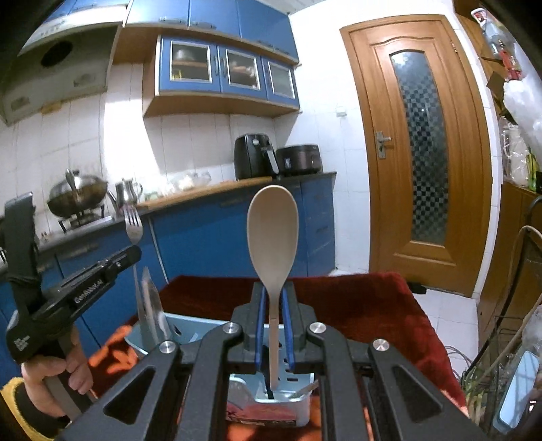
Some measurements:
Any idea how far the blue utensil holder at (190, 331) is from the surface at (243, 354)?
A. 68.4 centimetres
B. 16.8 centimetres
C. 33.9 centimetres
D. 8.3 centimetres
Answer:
B. 16.8 centimetres
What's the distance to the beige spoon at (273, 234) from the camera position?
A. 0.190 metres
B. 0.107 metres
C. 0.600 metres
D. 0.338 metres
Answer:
B. 0.107 metres
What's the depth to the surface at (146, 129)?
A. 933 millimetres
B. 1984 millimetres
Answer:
A. 933 millimetres
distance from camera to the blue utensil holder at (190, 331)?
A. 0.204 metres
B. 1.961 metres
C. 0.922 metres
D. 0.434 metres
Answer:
A. 0.204 metres
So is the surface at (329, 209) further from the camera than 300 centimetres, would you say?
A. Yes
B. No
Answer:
B. No
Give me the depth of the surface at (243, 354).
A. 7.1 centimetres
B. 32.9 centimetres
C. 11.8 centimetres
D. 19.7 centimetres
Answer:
A. 7.1 centimetres
